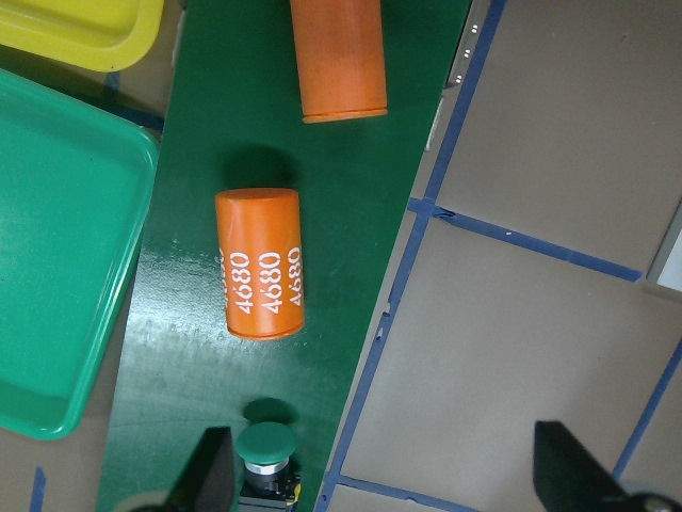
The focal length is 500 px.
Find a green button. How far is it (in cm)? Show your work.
Position in the image: (266, 443)
Edge pixels: (265, 422), (265, 464)
Span in the image = 464 − 422 = 42 px
Physical span ≈ 2.7 cm
Depth = focal length × physical span ÷ span in the image = 500 × 2.7 ÷ 42 = 32.1 cm
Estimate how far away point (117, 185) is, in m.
0.36
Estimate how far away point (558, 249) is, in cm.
38.7
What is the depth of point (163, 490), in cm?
34.0
